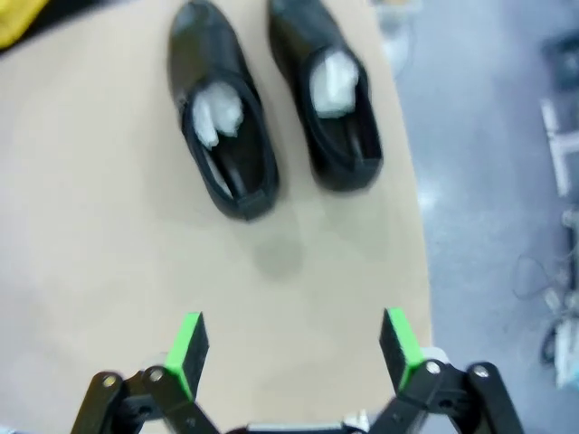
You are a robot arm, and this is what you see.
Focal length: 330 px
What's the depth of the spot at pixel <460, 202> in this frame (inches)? 53.0 in from the camera.
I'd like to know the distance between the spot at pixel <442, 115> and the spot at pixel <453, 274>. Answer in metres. Around 0.726 m, point to point.
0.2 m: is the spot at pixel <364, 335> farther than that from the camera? Yes.
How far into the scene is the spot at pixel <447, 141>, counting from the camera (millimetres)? I'd estimate 1336 mm.
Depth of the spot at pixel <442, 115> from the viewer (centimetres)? Somewhere near 133.2 cm.
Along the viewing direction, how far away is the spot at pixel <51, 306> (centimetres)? Close to 33.7 cm.
